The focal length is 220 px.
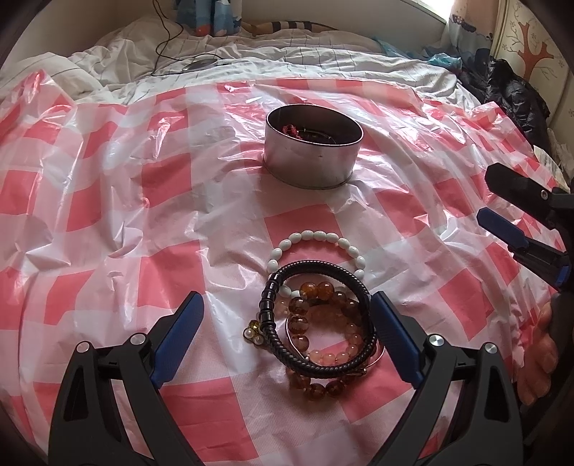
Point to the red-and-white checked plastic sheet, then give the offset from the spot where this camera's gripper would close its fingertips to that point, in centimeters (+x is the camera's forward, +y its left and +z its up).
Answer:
[108,186], offset (3.7, 17.9, 8.2)

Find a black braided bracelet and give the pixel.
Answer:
[323, 362]

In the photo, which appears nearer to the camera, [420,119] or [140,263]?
[140,263]

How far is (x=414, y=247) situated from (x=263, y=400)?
6.57 inches

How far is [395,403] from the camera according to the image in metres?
0.09

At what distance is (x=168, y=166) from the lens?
201mm

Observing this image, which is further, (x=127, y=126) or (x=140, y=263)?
(x=127, y=126)

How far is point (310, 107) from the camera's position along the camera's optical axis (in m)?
0.23

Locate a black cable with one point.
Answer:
(169,39)

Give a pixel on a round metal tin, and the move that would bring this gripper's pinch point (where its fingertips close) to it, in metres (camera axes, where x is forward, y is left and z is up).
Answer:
[312,151], offset (0.042, -0.023, 0.103)

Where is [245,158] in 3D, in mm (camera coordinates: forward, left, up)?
(217, 40, 77)

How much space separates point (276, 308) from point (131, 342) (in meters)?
0.09

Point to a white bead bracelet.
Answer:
[317, 236]

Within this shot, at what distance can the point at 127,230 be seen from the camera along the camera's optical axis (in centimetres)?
16.2

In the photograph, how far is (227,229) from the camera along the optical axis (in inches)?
6.73

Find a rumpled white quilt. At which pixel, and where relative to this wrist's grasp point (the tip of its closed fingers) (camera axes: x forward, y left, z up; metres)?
(251, 61), offset (0.321, 0.088, 0.492)

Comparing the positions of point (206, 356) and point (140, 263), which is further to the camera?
point (140, 263)

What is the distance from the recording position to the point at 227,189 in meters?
0.19

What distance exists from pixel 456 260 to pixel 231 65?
591 mm

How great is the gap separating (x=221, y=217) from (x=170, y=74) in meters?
0.56

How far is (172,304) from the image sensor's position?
13.0 centimetres

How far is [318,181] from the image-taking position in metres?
0.20

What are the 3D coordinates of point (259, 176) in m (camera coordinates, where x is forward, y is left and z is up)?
(0.205, 0.024, 0.055)
